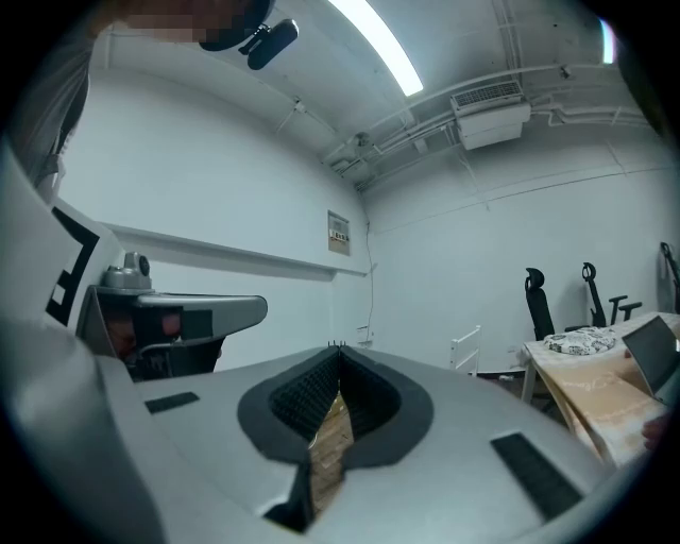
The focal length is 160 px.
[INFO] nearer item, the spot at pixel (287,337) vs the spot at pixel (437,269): spot at pixel (287,337)
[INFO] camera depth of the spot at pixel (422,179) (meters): 1.97
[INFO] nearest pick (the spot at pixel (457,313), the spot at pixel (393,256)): spot at pixel (457,313)
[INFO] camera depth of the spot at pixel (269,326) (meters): 1.26
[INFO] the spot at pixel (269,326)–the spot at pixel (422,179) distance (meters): 2.61
